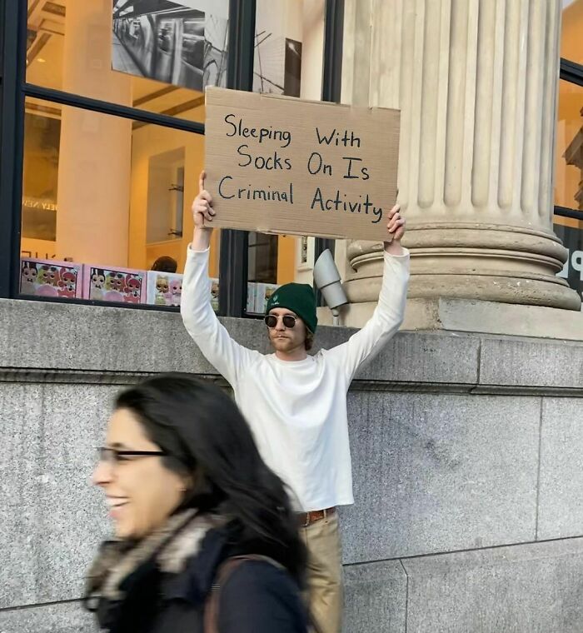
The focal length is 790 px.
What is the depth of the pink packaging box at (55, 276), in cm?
466.4
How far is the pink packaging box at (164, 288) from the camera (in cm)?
515.2
